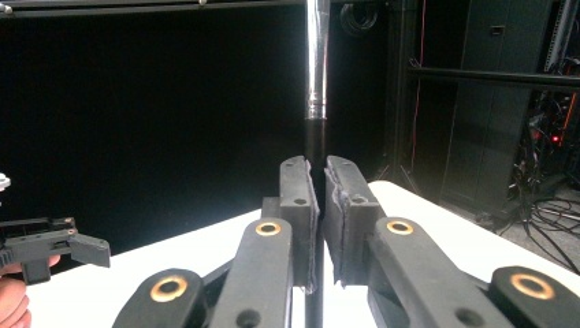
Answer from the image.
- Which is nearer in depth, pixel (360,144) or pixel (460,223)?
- pixel (460,223)
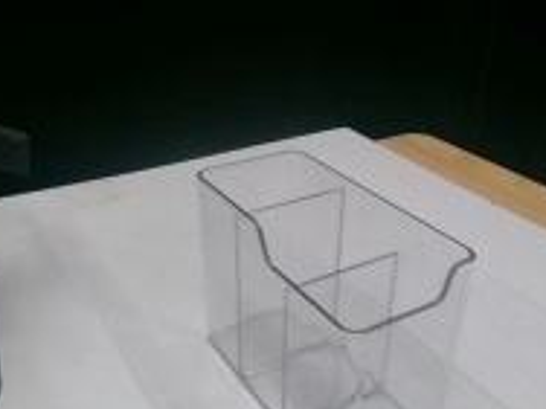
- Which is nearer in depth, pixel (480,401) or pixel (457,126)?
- pixel (480,401)
